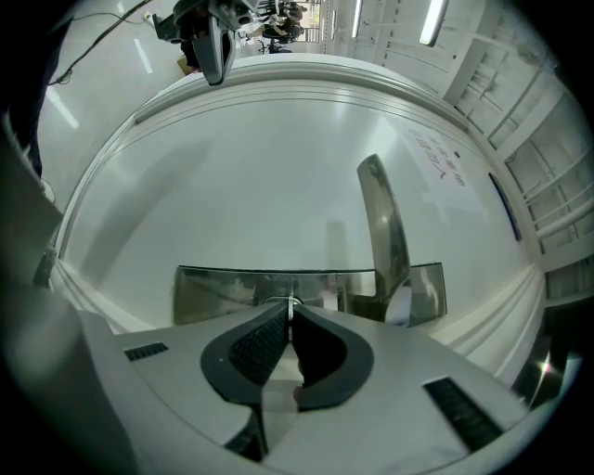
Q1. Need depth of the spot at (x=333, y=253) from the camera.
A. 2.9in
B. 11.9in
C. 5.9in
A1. C

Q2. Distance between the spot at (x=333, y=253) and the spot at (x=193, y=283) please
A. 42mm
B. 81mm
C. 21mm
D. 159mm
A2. D

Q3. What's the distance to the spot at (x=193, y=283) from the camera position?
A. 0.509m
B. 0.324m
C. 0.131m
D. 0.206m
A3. C

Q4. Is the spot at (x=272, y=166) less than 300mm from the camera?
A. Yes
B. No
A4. A

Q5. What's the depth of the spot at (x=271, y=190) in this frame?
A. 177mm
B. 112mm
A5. A

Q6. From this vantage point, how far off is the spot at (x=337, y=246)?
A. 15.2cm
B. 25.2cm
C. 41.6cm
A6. A

